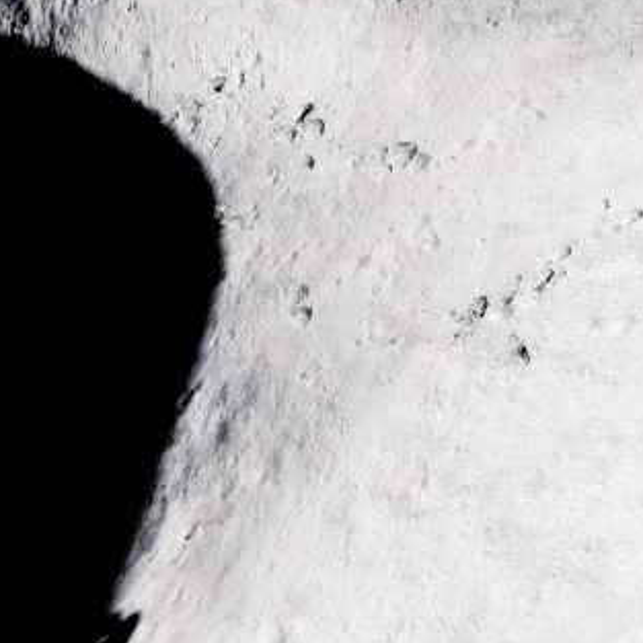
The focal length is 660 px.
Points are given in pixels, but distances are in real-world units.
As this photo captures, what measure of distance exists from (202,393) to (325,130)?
815 inches

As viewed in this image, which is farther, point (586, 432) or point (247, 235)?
point (247, 235)

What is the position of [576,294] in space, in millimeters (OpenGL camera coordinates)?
(6618, 732, -16611)

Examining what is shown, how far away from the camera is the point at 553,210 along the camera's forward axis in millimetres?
21676

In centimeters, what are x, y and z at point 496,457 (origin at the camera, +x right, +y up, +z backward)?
(359, -269, -1361)

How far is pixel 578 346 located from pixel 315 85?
3363 centimetres

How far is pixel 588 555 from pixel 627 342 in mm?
5524

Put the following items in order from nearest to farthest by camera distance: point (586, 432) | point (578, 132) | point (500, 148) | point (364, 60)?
point (586, 432)
point (578, 132)
point (500, 148)
point (364, 60)

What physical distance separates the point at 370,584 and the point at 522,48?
102 feet

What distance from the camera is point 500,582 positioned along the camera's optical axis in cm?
1049

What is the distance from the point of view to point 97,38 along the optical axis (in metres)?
52.4

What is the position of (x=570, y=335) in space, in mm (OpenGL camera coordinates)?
(5889, -294, -15270)

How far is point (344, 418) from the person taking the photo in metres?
20.1

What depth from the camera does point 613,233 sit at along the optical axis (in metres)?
17.8

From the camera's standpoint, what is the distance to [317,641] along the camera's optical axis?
12610 millimetres

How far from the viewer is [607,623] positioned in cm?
805

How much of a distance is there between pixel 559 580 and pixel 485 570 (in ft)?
5.74

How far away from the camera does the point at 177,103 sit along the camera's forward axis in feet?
158

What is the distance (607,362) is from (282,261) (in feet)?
70.6

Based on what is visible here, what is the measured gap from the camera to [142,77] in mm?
50361

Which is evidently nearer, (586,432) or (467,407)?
(586,432)

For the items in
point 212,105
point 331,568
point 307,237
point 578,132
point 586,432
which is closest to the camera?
point 586,432
